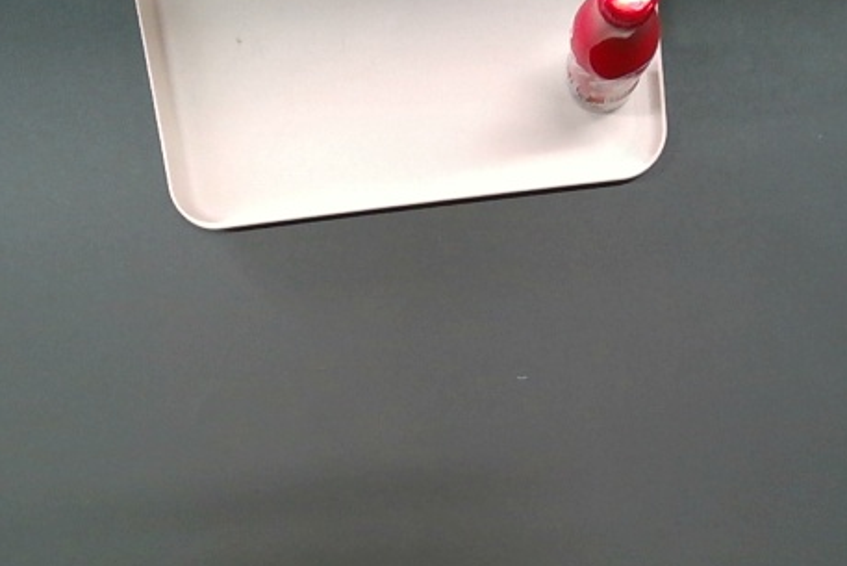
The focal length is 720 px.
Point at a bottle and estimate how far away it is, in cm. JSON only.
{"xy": [616, 36], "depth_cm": 38.0}
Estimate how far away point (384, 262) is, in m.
0.552
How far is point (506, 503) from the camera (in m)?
0.574
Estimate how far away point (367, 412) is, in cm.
57.1
